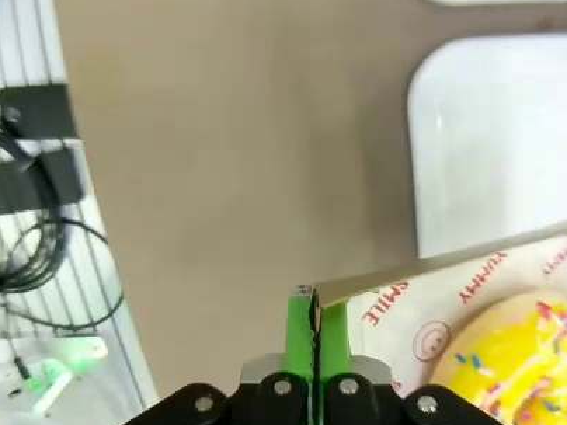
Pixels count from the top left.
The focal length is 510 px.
Point (80, 209) has a depth from the camera of 53.8 centimetres.
distance from point (171, 180) to point (80, 209) is roughly 21.8 centimetres
Along the camera's viewing axis, point (240, 42) is 33.7 centimetres out.
Depth-wise, of point (505, 298) and point (171, 180), the nearer is point (505, 298).
Of point (375, 27) and point (315, 334), nearest the camera position is point (315, 334).
From the viewpoint of this photo, point (317, 2) is 32.4 centimetres away.
